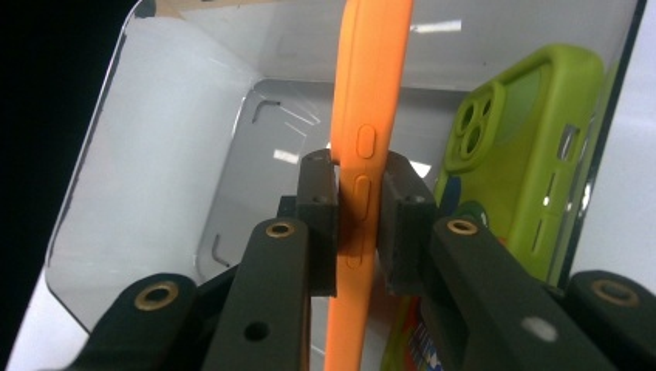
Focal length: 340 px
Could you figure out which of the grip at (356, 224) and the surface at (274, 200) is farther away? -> Looks like the surface at (274, 200).
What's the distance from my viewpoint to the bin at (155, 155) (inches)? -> I'd say 8.9 in.
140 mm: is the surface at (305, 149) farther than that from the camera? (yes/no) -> Yes.
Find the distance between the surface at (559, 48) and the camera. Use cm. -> Estimated at 10.3 cm.
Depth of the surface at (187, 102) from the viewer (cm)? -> Roughly 23.7 cm.
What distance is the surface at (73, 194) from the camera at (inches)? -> About 7.6 in.
